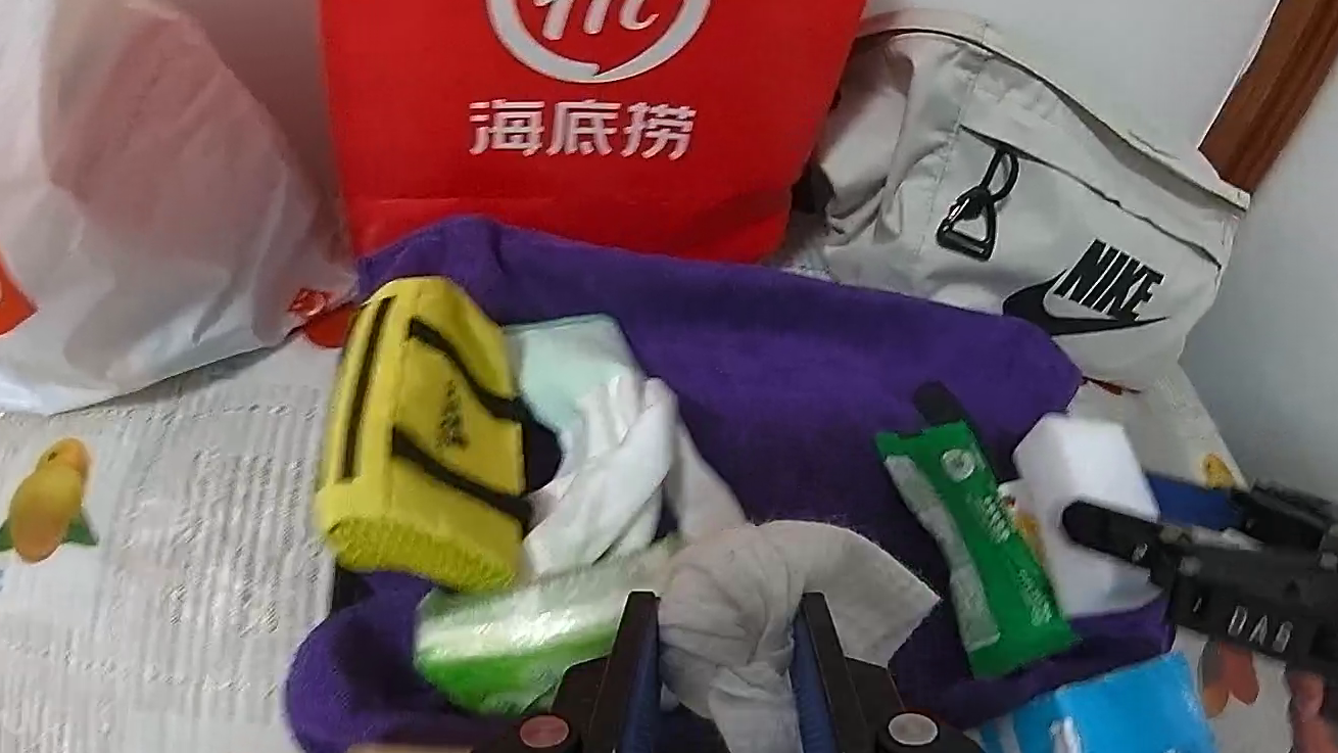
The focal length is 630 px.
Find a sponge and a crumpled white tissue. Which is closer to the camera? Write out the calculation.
Sponge: pixel (1087, 479), depth ≈ 22.2 cm
Crumpled white tissue: pixel (775, 590), depth ≈ 11.9 cm
Compare the depths: 11.9 < 22.2
Closer: crumpled white tissue
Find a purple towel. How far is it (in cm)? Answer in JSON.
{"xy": [815, 365], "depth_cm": 31.4}
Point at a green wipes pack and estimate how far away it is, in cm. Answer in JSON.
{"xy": [499, 642], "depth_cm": 14.6}
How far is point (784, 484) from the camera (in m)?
0.266
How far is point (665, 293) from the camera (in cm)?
28.6
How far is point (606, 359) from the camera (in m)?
0.237
